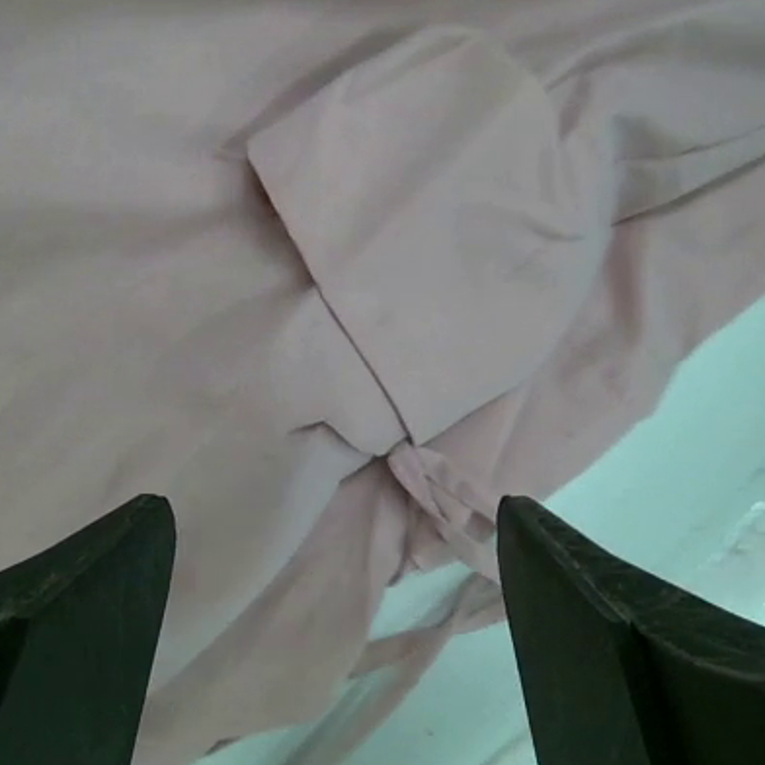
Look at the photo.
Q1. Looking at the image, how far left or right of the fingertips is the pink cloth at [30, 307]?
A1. 8.7 cm to the left.

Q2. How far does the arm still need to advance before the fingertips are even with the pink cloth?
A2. It's 7.9 cm.

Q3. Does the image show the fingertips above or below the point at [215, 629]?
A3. The fingertips appear above the point at [215, 629] in the image.

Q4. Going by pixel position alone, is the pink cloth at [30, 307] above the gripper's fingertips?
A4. Yes.

